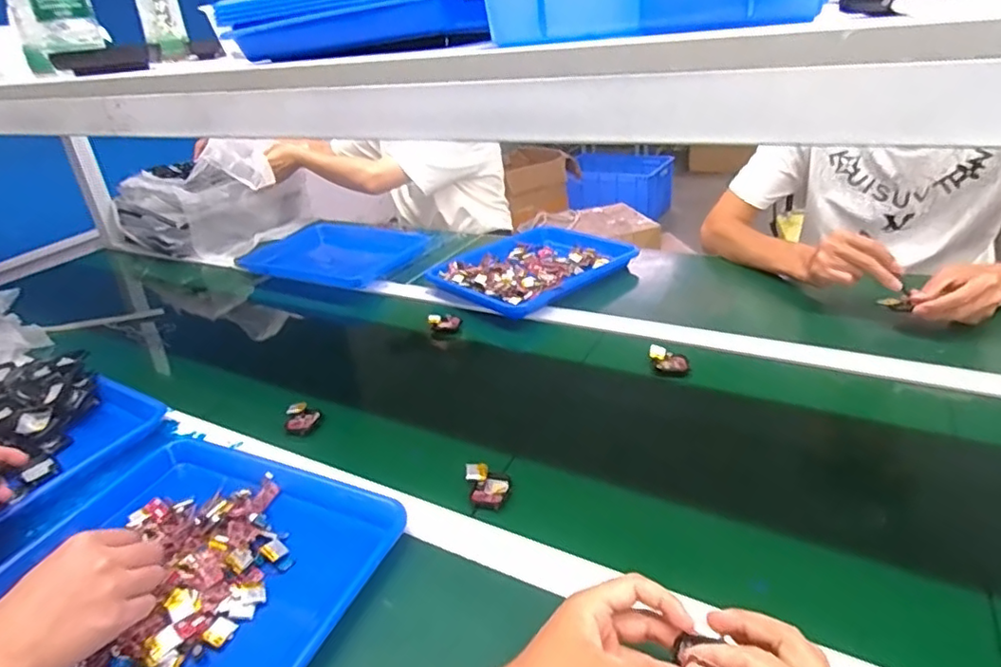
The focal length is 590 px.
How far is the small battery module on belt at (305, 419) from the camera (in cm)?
74.6
